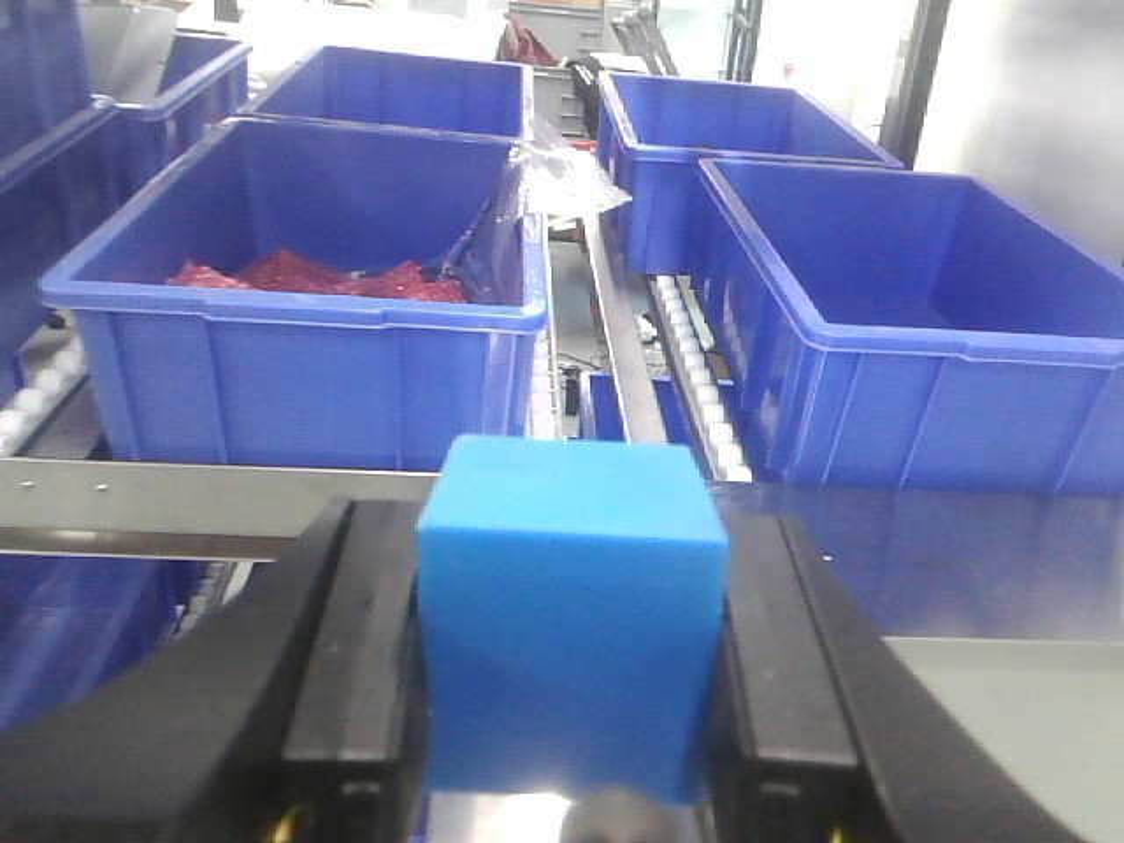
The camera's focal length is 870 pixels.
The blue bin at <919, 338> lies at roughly 0.64 metres from the camera.
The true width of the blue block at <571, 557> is 0.03 metres.
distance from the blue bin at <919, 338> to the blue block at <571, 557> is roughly 0.62 metres
